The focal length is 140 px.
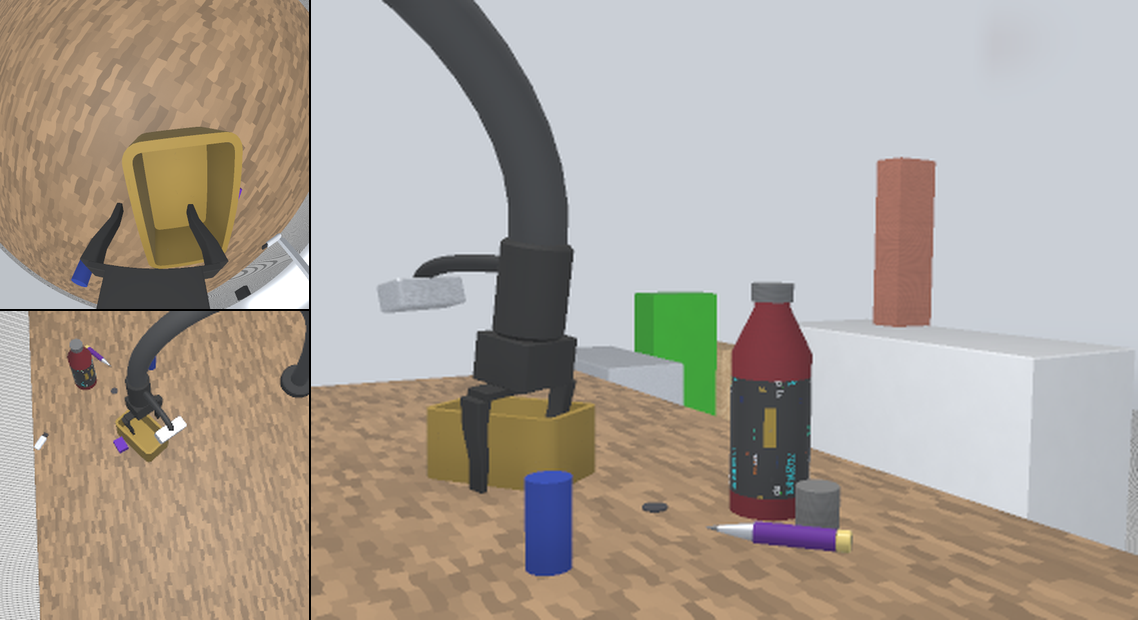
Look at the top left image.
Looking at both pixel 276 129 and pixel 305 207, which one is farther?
pixel 305 207

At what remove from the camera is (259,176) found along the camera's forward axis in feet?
0.47

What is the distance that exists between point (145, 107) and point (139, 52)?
57 millimetres

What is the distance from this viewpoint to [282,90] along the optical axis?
11.6 centimetres

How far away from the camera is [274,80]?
11.4cm

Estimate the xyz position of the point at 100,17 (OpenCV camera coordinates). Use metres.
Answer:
(-0.062, -0.155, 0.098)

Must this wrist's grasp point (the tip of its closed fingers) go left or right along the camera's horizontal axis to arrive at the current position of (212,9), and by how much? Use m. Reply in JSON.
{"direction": "right", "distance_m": 0.067}

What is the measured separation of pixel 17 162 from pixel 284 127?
37.7 cm

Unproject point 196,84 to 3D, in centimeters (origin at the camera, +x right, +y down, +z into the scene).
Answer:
(4.0, -6.7, 12.0)

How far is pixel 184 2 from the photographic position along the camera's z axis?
93 mm

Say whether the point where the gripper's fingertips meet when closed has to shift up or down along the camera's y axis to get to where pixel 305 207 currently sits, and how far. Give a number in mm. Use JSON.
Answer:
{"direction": "down", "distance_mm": 713}

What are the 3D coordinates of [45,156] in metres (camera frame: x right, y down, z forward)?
(-0.133, 0.003, 0.137)

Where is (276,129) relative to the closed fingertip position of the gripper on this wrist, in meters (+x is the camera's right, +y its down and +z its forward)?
(0.152, -0.090, -0.016)

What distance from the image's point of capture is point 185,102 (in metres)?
0.12

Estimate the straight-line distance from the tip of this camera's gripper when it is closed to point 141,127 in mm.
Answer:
86

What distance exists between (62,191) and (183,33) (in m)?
0.23

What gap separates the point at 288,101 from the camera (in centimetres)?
12.0

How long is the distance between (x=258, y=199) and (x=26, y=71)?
14.19 inches

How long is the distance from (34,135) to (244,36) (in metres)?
0.28

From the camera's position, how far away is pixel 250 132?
13.1 centimetres

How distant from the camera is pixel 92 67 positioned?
0.377 ft

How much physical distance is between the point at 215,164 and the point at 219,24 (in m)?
0.16

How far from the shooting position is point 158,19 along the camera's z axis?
102 mm

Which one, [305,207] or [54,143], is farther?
[305,207]
